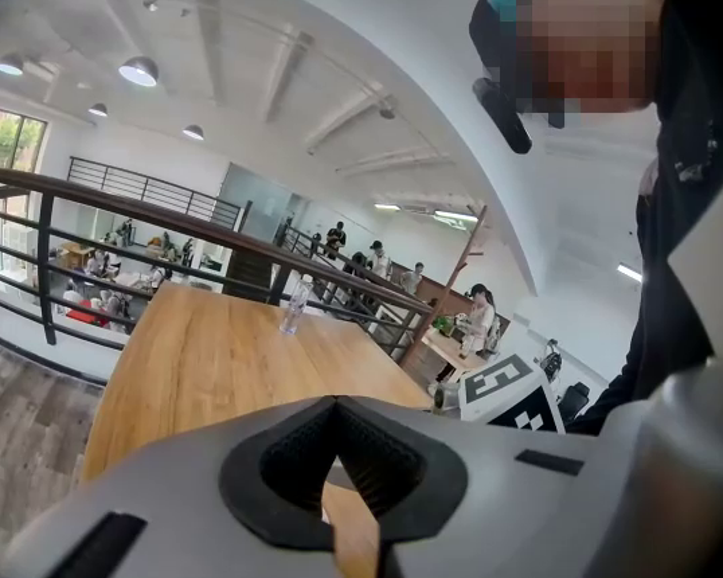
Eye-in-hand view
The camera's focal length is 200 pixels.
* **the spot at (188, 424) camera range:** 0.24 m.
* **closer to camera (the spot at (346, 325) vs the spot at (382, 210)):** The spot at (346, 325).
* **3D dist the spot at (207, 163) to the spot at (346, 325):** 5.92 m.
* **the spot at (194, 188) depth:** 3.95 m.
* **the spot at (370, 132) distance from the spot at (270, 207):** 3.58 m.
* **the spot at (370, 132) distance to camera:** 3.56 m.
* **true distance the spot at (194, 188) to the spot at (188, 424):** 6.15 m.
